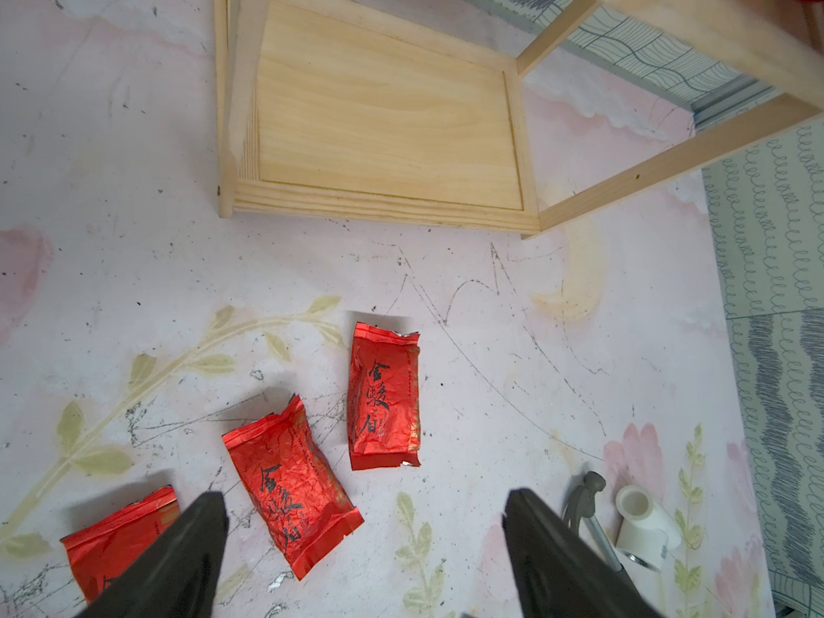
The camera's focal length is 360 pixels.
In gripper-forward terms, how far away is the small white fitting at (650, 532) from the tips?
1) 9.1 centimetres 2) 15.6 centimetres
2

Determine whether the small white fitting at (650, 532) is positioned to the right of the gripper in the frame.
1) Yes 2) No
1

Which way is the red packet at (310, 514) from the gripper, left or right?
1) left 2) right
1

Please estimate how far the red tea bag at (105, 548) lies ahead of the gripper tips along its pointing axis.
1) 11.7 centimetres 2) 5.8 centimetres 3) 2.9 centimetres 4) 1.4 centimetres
2

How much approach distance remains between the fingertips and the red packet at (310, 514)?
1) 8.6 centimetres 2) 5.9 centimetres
1

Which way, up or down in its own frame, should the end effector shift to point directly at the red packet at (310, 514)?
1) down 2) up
1

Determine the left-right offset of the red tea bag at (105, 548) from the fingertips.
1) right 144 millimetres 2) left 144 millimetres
2

